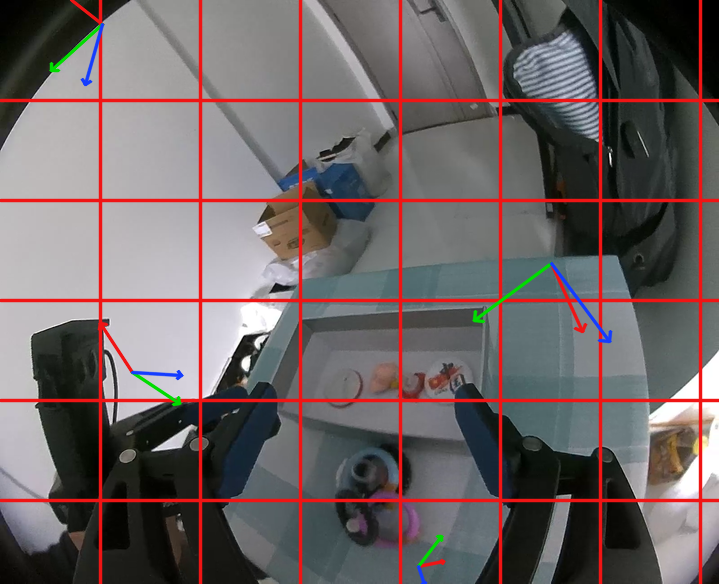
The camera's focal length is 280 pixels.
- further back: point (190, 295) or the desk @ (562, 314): Point (190, 295).
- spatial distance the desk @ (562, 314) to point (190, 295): 43in.
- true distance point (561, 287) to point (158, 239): 44in.
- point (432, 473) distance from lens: 7in.
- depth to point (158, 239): 30in.
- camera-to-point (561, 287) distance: 9in.
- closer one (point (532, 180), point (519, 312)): Point (519, 312).
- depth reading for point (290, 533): 8in.
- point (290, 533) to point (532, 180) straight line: 54in.
